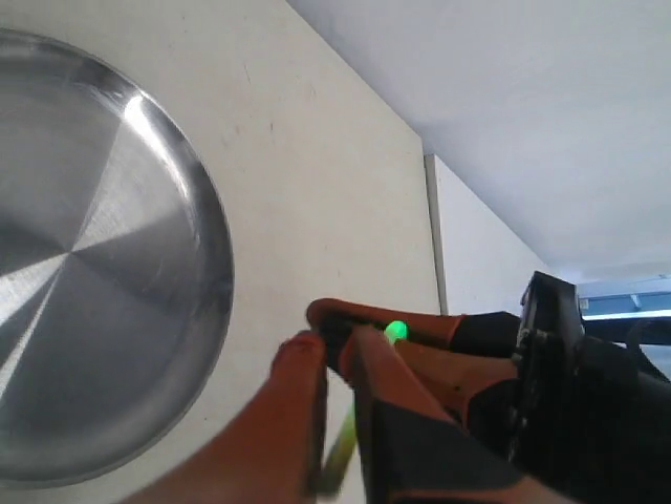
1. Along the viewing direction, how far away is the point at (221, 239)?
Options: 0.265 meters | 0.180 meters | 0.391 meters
0.391 meters
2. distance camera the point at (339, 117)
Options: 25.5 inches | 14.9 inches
25.5 inches
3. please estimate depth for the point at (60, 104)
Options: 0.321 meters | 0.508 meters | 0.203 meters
0.321 meters
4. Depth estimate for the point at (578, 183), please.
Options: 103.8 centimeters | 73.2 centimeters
103.8 centimeters
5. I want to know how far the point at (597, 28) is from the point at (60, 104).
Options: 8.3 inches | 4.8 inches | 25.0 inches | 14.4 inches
25.0 inches
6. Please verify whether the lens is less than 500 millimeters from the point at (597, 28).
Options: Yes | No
No
